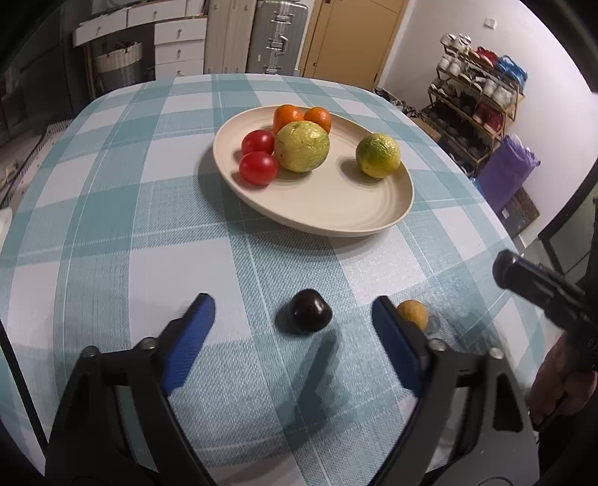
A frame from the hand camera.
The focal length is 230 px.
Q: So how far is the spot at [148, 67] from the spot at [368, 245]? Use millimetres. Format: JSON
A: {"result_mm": 2145}
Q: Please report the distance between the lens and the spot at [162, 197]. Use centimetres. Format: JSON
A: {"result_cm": 19.3}
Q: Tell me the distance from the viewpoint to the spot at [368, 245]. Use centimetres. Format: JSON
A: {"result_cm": 20.9}
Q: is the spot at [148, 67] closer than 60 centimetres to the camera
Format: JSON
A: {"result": false}
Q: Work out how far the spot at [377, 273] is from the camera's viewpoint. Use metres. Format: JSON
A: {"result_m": 0.193}
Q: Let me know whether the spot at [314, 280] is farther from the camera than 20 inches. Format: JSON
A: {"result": false}
